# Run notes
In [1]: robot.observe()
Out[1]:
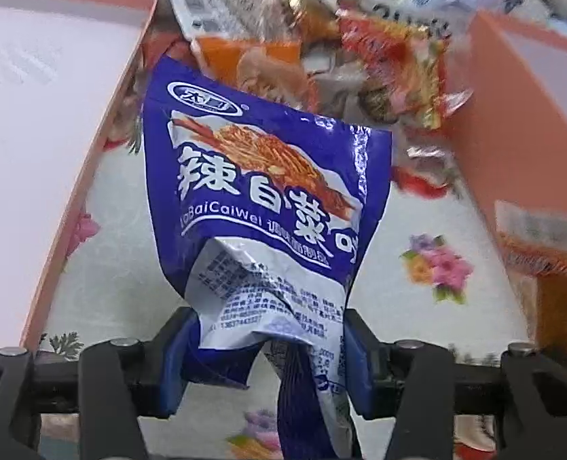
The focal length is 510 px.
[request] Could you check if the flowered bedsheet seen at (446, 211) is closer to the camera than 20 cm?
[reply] No.
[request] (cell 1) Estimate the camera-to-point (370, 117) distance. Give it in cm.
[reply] 38.2
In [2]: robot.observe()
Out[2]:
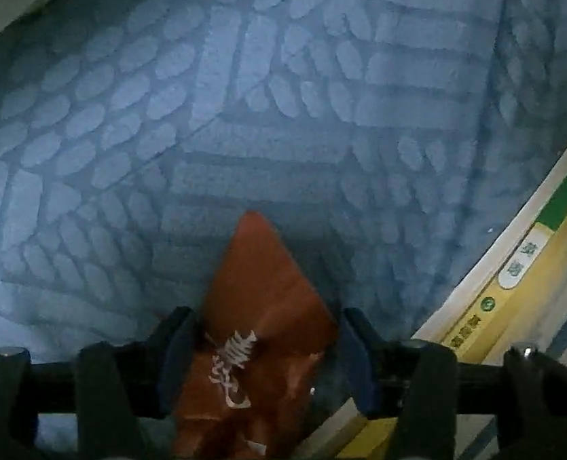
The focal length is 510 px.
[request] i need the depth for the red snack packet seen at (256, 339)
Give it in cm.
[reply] 14.7
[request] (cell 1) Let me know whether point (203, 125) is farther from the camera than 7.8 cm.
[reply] Yes.
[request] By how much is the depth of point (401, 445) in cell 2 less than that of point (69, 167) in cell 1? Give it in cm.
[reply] 24.6
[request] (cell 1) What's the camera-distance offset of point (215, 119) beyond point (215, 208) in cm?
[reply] 3.1
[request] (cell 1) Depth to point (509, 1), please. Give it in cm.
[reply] 52.1
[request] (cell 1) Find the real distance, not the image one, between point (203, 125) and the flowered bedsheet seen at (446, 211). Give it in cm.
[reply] 27.1
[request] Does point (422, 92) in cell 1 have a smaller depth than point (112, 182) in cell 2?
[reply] No.
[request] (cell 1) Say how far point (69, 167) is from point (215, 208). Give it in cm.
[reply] 20.9
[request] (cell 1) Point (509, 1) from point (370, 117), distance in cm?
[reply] 30.7
